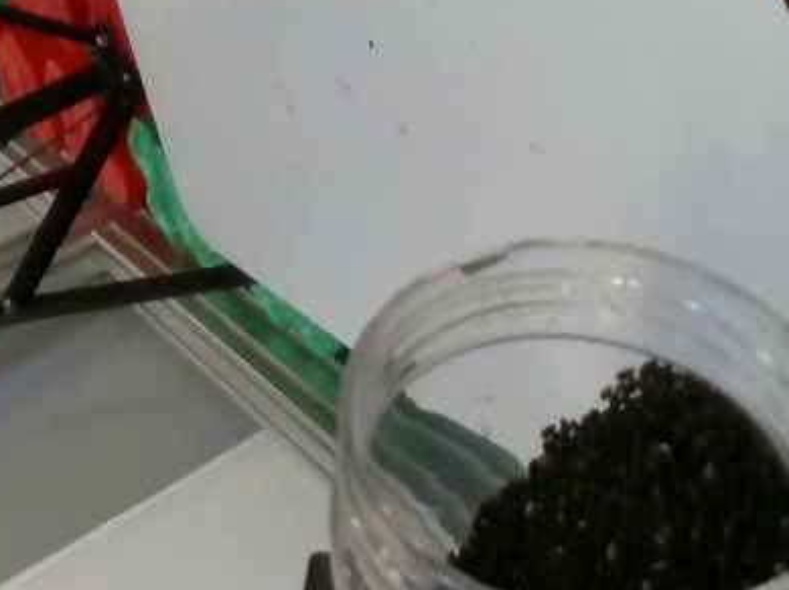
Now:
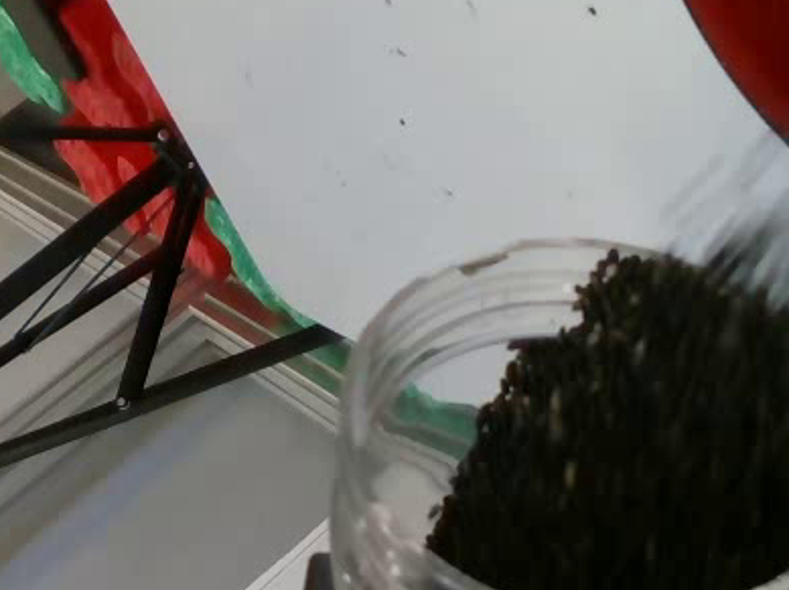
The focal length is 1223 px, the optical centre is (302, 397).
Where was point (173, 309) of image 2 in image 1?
[74, 232]
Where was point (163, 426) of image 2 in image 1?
[40, 348]
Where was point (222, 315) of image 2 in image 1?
[125, 247]
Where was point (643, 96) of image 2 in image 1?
[644, 51]
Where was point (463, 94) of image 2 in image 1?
[448, 25]
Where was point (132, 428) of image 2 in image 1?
[7, 344]
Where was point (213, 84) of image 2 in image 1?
out of view
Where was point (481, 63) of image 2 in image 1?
out of view
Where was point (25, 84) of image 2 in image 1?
out of view
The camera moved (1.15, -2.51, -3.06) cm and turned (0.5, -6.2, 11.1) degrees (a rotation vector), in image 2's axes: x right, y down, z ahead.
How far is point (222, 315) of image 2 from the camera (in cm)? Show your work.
Same point in image 1: (125, 247)
Lens distortion: small
Corrected for the turn = (125, 247) rotated by (-0.5, 6.2, -11.1) degrees = (234, 283)
Parallax in y = 283 - 315 = -32 px
Pixels from centre = 283 - 397 = -114 px
Depth = (focal length × move down - pixels from centre × move ahead) / parallax = (1223 × (-2.51) - (-114) × (-3.06)) / (-32) = (-3069.73 - 348.84) / (-32) = -3418.57 / (-32) = 106.8 cm
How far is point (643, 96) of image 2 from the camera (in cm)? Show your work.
Same point in image 1: (644, 51)
Lens distortion: small
Corrected for the turn = (644, 51) rotated by (-0.5, 6.2, -11.1) degrees = (714, -23)
Parallax in y = -23 - 96 = -119 px
Pixels from centre = -23 - 397 = -420 px
Depth = (focal length × move down - pixels from centre × move ahead) / parallax = (1223 × (-2.51) - (-420) × (-3.06)) / (-119) = (-3069.73 - 1285.2) / (-119) = -4354.93 / (-119) = 36.6 cm
